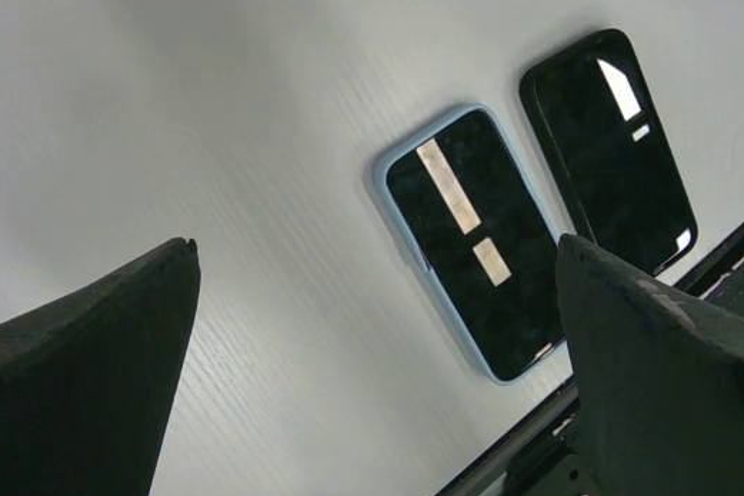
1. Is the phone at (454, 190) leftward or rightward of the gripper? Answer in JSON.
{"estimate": "right"}
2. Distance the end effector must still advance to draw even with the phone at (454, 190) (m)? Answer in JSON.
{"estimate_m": 0.117}
